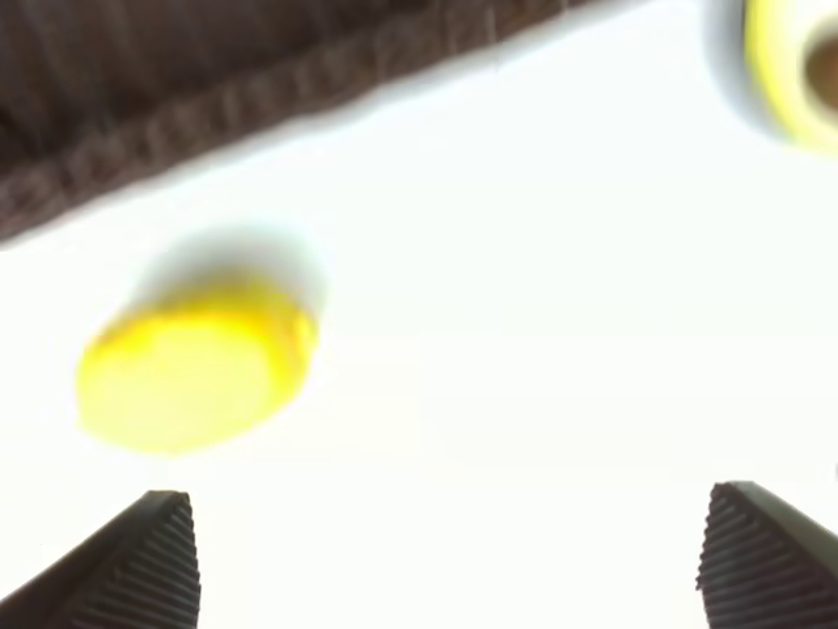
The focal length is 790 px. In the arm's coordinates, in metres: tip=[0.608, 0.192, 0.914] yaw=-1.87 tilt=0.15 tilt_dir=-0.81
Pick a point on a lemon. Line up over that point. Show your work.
Lemon: at (202, 366)
Going straight down, the gripper lands at: (395, 256)
Gap right in the image ≈ -0.066 m
Gap up in the image ≈ -0.020 m
Image right, in the arm's axes = (cos(yaw), sin(yaw)) = (cos(-1.87), sin(-1.87)) = (-0.295, -0.956)
Image up, in the arm's axes = (-sin(yaw), cos(yaw)) = (0.956, -0.295)
Move = gap right * image right + gap up * image up = -0.066 * (-0.295, -0.956) + (-0.020) * (0.956, -0.295) = (0.000, 0.069) m
New position = tip + move = (0.608, 0.192) + (0.000, 0.069) = (0.608, 0.261) m
Distance to move = sqrt(0.000^2 + 0.069^2) = 0.069 m
Lined up before the move (within 0.02 m)? 0.069 >= 0.02, so no
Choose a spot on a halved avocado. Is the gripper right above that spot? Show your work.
Halved avocado: at (790, 33)
Going straight down, the gripper lands at: (395, 256)
Gap right in the image ≈ 0.141 m
Gap up in the image ≈ 0.081 m
Image right, in the arm's axes = (cos(yaw), sin(yaw)) = (cos(-1.87), sin(-1.87)) = (-0.295, -0.956)
Image up, in the arm's axes = (-sin(yaw), cos(yaw)) = (0.956, -0.295)
Move = gap right * image right + gap up * image up = 0.141 * (-0.295, -0.956) + 0.081 * (0.956, -0.295) = (0.036, -0.159) m
New position = tip + move = (0.608, 0.192) + (0.036, -0.159) = (0.644, 0.033) m
Distance to move = sqrt(0.036^2 + (-0.159)^2) = 0.163 m
Lined up (within 0.02 m)? 0.163 >= 0.02, so no
